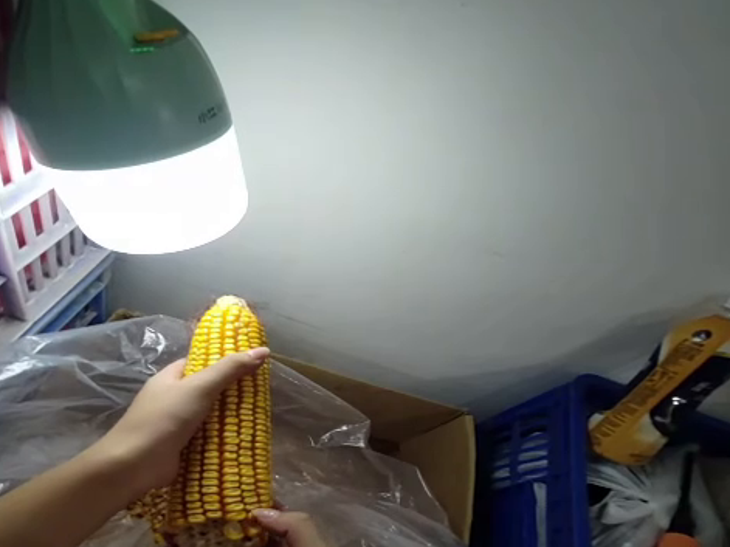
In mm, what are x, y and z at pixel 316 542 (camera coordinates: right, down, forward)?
(-19, 164, 195)

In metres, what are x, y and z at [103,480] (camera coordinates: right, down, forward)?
(-0.118, 0.123, 0.184)

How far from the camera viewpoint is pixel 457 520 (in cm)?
47.0

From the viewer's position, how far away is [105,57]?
200mm

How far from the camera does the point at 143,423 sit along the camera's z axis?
21.1cm

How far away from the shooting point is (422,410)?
0.593 meters

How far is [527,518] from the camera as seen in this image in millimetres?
460

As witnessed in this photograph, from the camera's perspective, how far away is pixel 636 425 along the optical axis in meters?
0.483

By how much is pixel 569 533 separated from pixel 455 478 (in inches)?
5.92

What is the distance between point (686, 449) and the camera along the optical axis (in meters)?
0.563

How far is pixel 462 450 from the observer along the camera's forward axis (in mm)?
549

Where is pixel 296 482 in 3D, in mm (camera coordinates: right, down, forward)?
(-70, 299, 475)

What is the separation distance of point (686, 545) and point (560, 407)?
0.619ft

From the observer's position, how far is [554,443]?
504 mm
